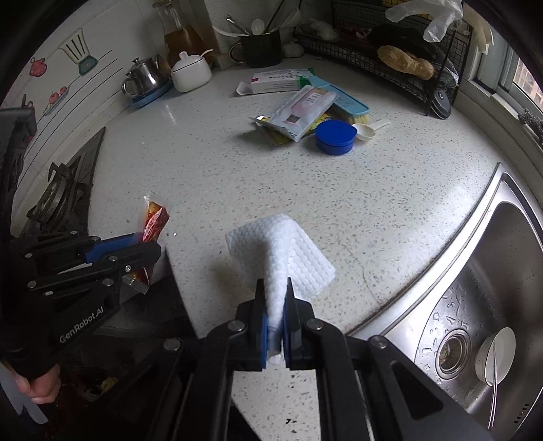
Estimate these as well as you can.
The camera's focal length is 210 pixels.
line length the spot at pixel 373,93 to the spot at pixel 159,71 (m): 0.489
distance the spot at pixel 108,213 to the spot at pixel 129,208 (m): 0.051
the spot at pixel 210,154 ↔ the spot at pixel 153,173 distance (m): 0.087
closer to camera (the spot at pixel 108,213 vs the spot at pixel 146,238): spot at pixel 146,238
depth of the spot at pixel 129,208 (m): 0.219
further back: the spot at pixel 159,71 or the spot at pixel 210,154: spot at pixel 159,71
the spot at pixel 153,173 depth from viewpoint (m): 0.237
